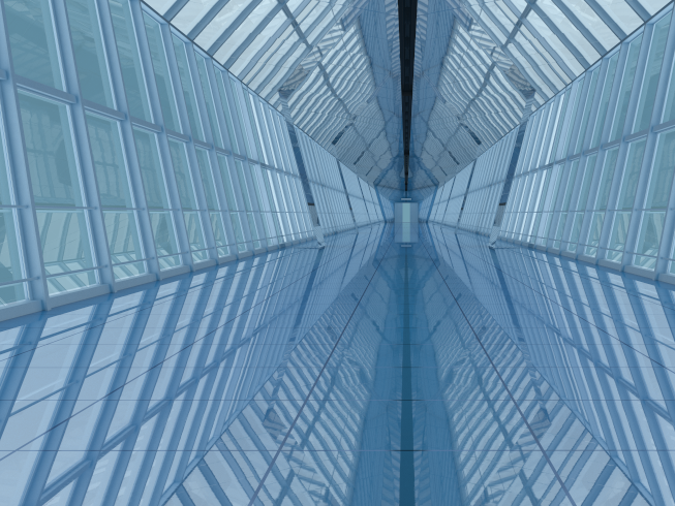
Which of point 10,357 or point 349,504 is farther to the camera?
point 10,357

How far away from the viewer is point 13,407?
4770 mm

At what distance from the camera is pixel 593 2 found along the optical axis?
13.5 meters

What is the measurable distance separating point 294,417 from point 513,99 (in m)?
23.1

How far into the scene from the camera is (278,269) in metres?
15.8

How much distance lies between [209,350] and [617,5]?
10.4 metres

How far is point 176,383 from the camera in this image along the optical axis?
5330 millimetres

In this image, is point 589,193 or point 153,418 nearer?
point 153,418

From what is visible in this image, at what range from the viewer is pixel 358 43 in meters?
15.1

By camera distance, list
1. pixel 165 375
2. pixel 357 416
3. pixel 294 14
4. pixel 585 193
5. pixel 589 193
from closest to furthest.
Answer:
pixel 357 416 < pixel 165 375 < pixel 294 14 < pixel 589 193 < pixel 585 193

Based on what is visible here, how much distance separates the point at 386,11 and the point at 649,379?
7920 mm

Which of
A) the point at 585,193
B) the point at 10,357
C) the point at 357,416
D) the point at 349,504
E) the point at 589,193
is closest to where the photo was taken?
the point at 349,504

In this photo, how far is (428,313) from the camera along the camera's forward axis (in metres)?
8.73

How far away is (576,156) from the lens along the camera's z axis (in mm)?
21484

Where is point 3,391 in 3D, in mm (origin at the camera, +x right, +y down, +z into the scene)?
(-1688, 632, 5163)

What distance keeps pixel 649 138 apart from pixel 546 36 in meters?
2.79

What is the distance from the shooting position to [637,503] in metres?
3.14

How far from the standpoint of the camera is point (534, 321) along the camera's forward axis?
315 inches

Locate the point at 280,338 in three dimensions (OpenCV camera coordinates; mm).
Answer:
(-405, 567, 7118)

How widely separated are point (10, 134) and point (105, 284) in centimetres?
250

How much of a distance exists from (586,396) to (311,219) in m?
20.9

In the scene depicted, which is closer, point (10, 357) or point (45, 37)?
point (10, 357)

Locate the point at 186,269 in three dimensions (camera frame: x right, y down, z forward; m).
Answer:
(-2.35, 0.18, 14.99)
